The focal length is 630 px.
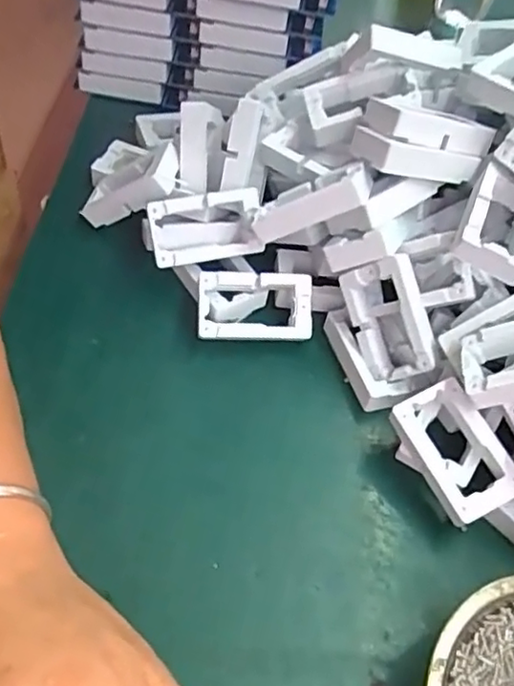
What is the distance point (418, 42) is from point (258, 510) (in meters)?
0.32

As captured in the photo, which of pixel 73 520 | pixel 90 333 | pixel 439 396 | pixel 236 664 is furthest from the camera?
pixel 90 333

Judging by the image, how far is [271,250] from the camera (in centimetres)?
42.5

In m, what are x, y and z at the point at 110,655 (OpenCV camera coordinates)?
(-0.051, 0.109, 0.212)

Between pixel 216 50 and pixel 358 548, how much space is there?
1.307 feet

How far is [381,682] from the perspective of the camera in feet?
0.91

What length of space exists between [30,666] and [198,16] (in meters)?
0.46

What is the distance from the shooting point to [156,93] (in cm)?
53.5

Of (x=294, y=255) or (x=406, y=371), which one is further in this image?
(x=294, y=255)

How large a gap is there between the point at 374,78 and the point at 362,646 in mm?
336

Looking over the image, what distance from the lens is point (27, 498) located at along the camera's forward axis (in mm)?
256

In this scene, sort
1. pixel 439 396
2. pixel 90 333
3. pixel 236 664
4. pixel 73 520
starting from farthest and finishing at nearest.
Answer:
pixel 90 333, pixel 439 396, pixel 73 520, pixel 236 664

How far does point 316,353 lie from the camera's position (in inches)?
15.61

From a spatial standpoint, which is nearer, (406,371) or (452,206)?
(406,371)

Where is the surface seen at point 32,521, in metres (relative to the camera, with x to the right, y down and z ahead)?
(-0.092, 0.073, 0.251)

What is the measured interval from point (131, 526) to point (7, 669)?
0.12 metres

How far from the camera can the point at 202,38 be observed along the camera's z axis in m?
0.51

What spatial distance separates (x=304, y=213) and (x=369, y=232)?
3.8 cm

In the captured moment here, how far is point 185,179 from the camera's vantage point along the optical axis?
1.320 ft

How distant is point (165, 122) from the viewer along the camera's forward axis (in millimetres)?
497

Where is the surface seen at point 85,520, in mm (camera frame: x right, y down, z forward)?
(-85, 88, 305)

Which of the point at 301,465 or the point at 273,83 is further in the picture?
the point at 273,83

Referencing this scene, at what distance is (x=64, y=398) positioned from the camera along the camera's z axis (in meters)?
0.35
